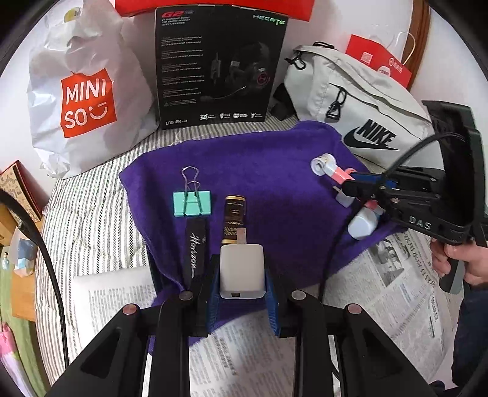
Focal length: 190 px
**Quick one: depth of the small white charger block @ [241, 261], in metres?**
Somewhere near 0.105 m.

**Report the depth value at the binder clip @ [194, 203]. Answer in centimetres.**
Its depth is about 20.4 cm.

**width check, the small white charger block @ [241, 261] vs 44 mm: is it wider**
No.

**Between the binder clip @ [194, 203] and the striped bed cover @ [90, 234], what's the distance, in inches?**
My estimate is 5.7 in.

